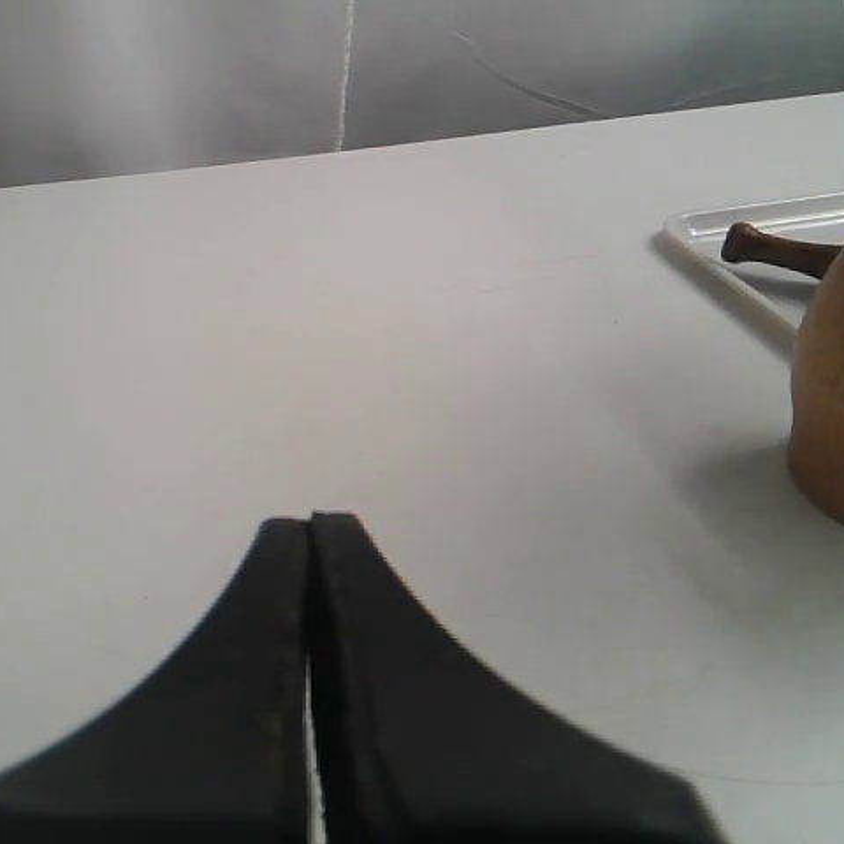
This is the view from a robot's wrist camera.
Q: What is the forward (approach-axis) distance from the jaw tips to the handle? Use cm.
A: around 35.8 centimeters
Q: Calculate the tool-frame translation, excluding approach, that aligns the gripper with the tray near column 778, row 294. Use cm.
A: right 25.3 centimeters, down 4.7 centimeters
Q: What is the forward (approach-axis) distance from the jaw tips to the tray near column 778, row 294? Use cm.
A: around 35.2 centimeters
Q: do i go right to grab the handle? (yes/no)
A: yes
